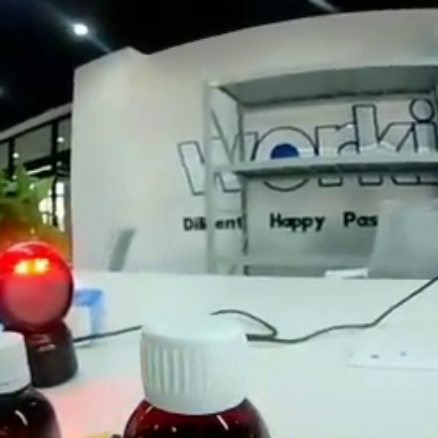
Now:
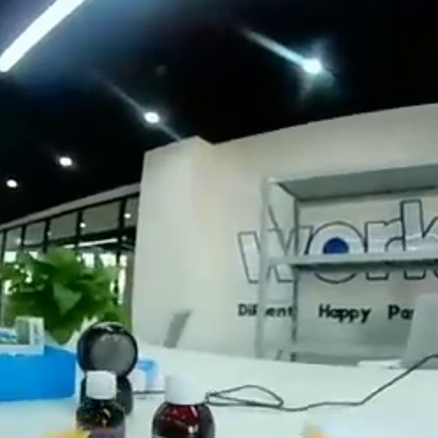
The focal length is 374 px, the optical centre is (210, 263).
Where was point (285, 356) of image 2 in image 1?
[239, 270]
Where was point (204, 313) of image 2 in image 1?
[148, 231]
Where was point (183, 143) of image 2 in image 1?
[115, 55]
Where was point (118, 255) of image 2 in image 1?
[54, 183]
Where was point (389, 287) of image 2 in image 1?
[344, 194]
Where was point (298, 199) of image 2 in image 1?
[241, 104]
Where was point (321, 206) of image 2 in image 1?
[266, 111]
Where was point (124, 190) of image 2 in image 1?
[55, 113]
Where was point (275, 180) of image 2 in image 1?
[216, 84]
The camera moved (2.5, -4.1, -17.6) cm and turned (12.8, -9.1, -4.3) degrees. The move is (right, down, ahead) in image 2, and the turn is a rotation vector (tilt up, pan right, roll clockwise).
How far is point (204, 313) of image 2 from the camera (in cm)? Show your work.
Match in image 1: (148, 231)
Lens distortion: small
With the camera's turn undone = (148, 231) rotated by (-12.8, 9.1, 4.3) degrees = (207, 313)
Shift in x = 207 - 204 = 3 px, too small to triangulate
Depth by eye ~ 335.2 cm
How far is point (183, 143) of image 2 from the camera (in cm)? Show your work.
Match in image 1: (115, 55)
Lens distortion: too large to triangulate
Depth by eye ~ 364.8 cm
